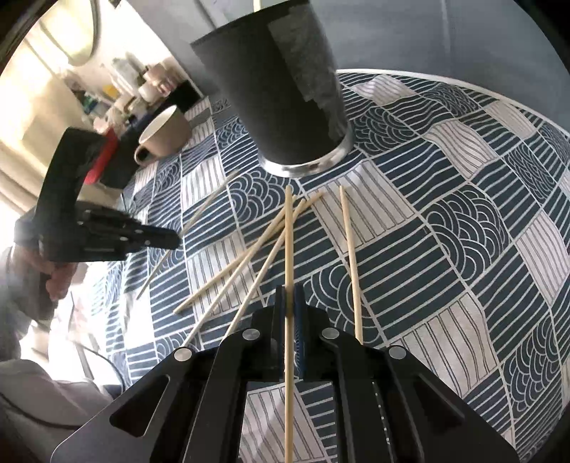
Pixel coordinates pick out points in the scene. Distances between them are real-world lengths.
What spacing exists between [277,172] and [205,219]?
3.96 inches

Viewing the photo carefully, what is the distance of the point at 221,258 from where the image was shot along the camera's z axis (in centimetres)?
21.2

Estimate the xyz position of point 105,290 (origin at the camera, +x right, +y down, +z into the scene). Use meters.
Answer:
(-0.317, 0.096, 0.282)

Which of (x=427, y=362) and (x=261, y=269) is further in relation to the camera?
(x=261, y=269)

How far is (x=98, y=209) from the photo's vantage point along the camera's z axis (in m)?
0.173

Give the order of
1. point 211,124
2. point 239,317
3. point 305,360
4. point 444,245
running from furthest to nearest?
point 211,124 > point 239,317 > point 444,245 > point 305,360

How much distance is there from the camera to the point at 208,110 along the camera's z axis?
40.6 cm

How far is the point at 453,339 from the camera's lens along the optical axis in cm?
10.7

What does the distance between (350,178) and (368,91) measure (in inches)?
6.82

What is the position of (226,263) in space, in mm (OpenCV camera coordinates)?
(-57, 26, 207)

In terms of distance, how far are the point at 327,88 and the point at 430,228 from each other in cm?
14.3

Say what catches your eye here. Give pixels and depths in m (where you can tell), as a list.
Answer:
- wooden chopstick [289,242]
- beige mug [164,137]: 0.321 m
- cup [285,100]: 0.148 m

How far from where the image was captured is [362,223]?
0.173 meters

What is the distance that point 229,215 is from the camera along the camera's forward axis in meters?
0.233

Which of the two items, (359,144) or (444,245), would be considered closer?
(444,245)

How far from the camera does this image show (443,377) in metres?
0.098

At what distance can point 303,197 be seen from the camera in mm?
207

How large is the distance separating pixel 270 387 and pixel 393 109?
1.058 feet
